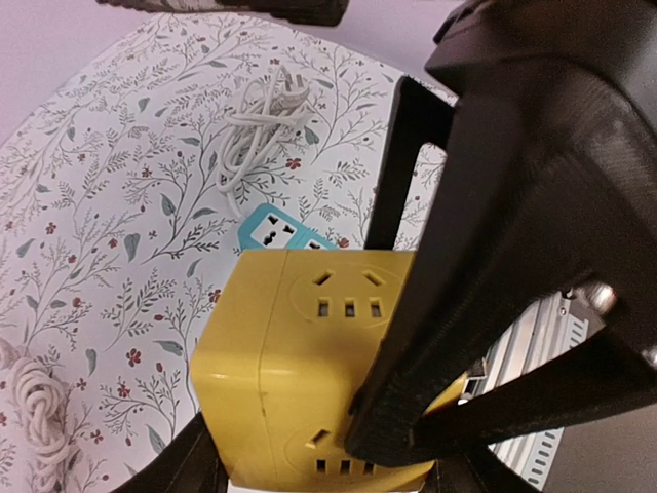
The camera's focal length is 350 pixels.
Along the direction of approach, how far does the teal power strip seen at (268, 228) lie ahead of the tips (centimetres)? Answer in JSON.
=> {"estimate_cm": 24.7}
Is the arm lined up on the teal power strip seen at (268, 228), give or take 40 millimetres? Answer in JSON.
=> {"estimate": false}
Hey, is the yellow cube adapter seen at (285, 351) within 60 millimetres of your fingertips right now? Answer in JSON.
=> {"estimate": true}
